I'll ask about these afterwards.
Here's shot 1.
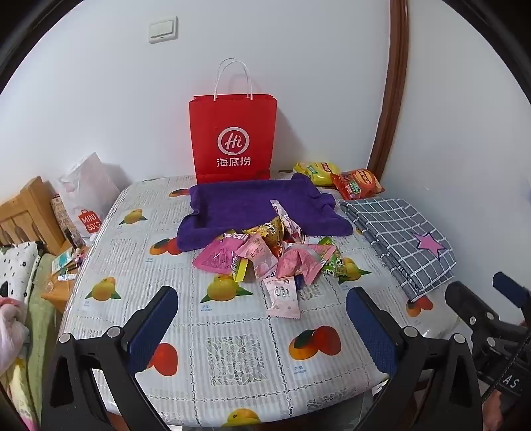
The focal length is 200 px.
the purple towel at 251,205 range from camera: 0.531 m
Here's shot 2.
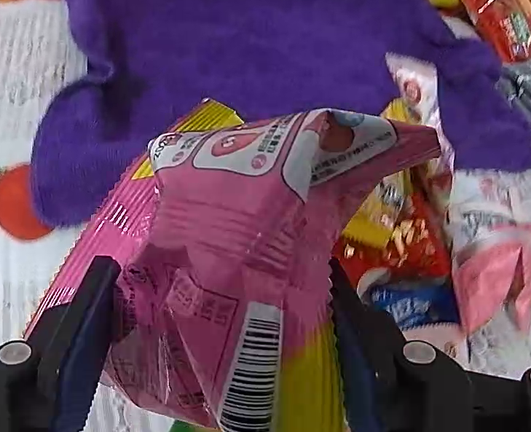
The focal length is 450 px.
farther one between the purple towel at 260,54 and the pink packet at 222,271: the purple towel
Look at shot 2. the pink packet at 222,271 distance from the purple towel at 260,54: 0.289 m
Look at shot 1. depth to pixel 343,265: 0.357 m
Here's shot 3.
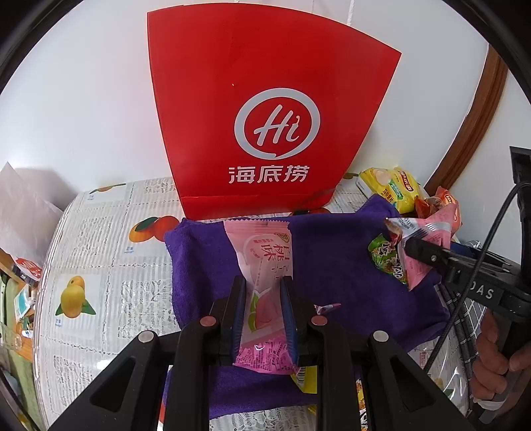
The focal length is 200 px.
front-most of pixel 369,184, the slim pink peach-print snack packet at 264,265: the slim pink peach-print snack packet at 264,265
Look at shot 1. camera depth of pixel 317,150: 0.702 m
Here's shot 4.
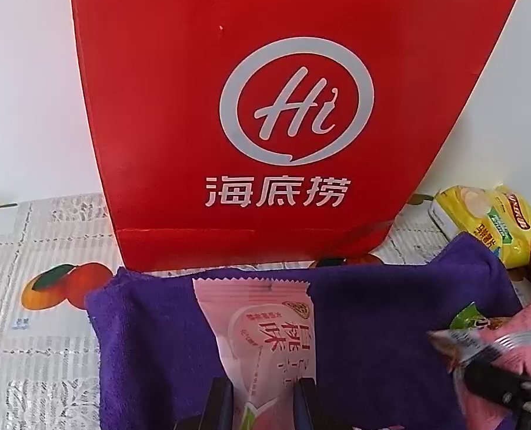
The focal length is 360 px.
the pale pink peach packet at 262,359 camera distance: 0.101 m
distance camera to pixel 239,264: 0.290 m
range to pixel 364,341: 0.248 m
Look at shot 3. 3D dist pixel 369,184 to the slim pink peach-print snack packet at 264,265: 0.331 m
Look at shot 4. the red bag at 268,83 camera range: 0.176 m
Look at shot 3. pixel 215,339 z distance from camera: 0.069 m
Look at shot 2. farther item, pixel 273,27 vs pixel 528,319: pixel 273,27
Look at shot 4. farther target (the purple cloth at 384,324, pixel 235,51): the purple cloth at 384,324
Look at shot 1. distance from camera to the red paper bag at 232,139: 0.501 m
